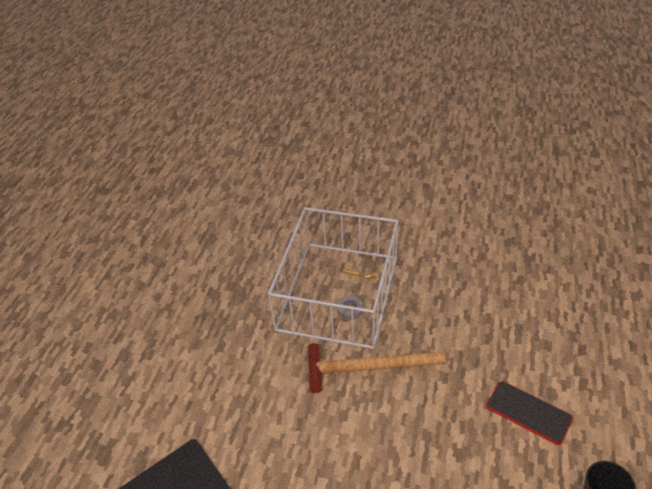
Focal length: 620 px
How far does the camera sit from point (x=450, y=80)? 2.16 meters.
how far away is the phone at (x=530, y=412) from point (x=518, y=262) 0.42 meters.
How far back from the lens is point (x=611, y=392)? 1.27 meters.
